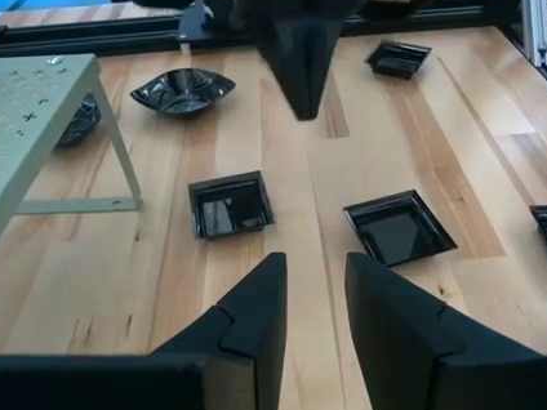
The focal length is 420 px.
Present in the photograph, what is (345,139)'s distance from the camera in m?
0.406

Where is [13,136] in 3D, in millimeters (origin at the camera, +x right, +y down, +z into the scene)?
(-132, -35, 212)

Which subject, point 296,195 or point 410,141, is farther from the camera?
point 410,141

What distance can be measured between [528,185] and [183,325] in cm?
30.0

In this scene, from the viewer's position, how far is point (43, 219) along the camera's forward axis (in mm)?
359

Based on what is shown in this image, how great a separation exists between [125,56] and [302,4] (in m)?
0.403

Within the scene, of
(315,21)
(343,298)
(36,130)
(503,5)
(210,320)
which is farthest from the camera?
(503,5)

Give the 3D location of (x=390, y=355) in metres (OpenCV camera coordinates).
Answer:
(0.021, 0.027, 0.075)

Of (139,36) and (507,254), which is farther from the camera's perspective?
(139,36)

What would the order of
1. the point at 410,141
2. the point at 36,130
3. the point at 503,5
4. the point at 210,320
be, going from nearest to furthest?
the point at 210,320, the point at 36,130, the point at 410,141, the point at 503,5

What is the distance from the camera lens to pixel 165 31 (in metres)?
0.566

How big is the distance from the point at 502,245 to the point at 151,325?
0.259 meters

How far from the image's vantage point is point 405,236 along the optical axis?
0.311m

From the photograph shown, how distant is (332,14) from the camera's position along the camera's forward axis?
23.3 centimetres

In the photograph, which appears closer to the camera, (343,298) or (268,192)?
(343,298)

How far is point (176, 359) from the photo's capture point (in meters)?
0.036

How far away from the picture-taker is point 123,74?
1.724 ft

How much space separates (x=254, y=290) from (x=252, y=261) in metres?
0.235

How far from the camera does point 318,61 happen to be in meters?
0.239

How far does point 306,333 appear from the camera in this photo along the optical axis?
10.71 inches

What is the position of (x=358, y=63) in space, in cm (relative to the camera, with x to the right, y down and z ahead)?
(10.3, -17.2, 50.5)

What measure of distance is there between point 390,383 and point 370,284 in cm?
1.9

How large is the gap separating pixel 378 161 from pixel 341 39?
0.814 feet
